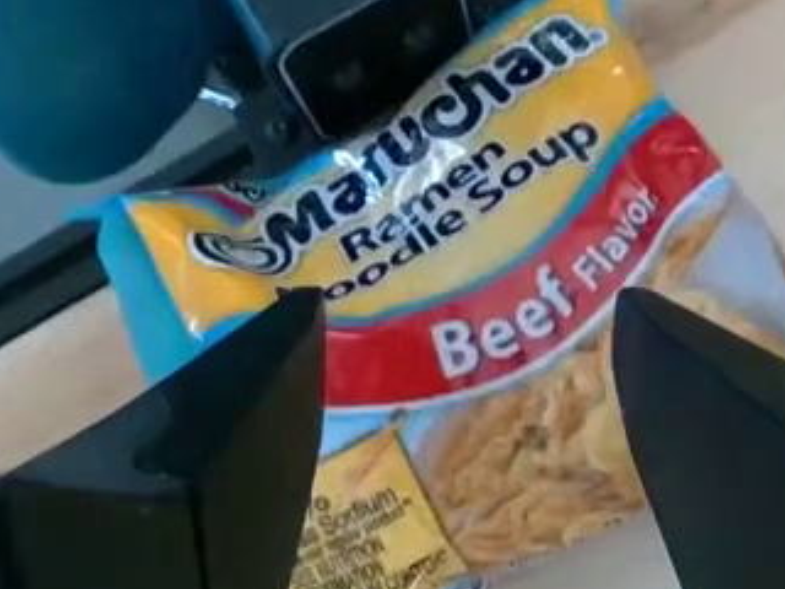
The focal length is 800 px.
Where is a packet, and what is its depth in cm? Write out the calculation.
Location: (540, 195)
Edges: (373, 133), (592, 533)
Size in pixels = sqrt((592 - 373)**2 + (533 - 133)**2) = 456 px
Actual size ~ 8.7 cm
Distance from the camera = focal length * actual size / size in pixels = 800 * 8.7 / 456 = 15.3 cm
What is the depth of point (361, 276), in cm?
14.7
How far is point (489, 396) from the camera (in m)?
0.13
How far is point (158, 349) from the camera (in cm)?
15.7
